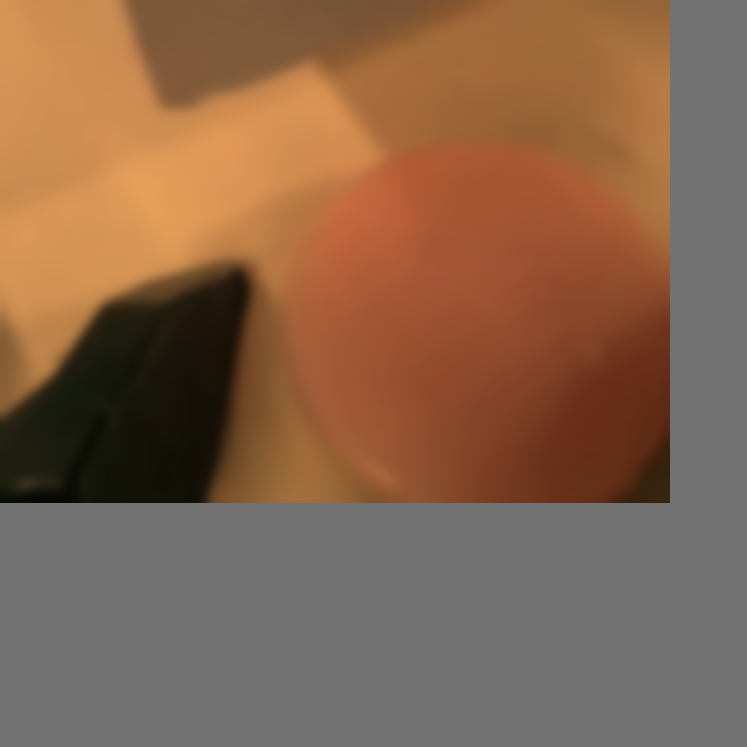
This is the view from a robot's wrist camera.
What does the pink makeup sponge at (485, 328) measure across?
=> Around 5.3 cm.
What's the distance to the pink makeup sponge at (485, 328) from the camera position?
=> Around 8.6 cm.
